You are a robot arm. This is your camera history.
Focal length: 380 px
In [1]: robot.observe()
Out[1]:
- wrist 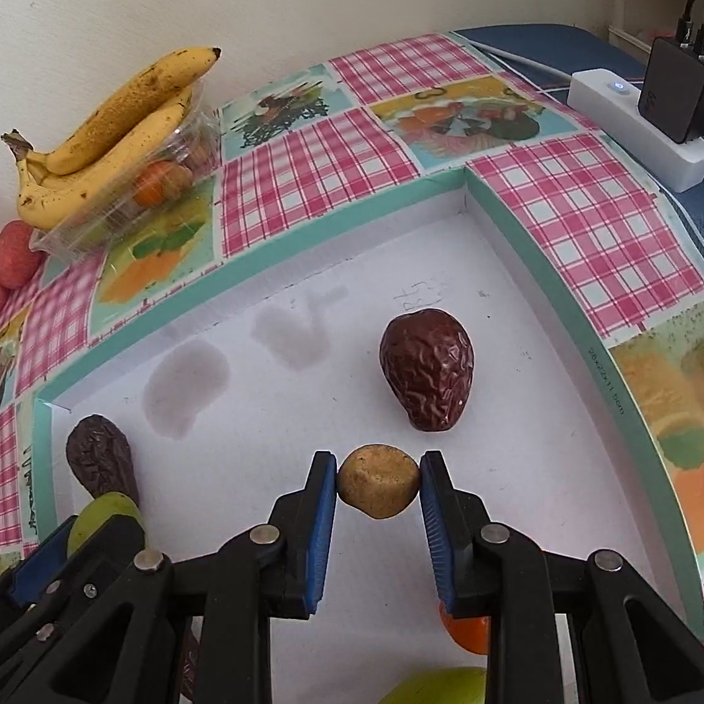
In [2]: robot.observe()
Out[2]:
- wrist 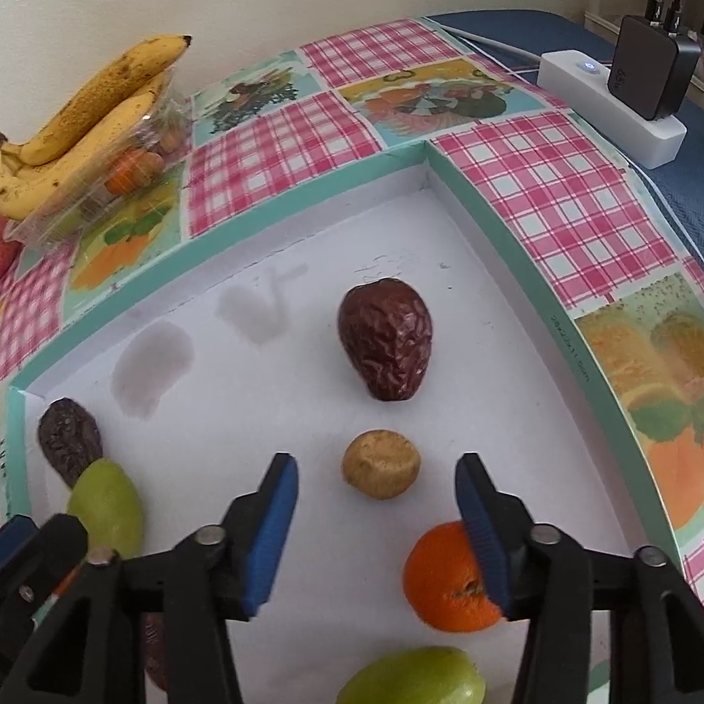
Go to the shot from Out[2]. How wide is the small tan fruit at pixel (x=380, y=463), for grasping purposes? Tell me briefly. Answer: About 25 millimetres.
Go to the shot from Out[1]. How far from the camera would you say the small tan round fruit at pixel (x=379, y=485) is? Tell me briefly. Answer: Looks like 111 millimetres.
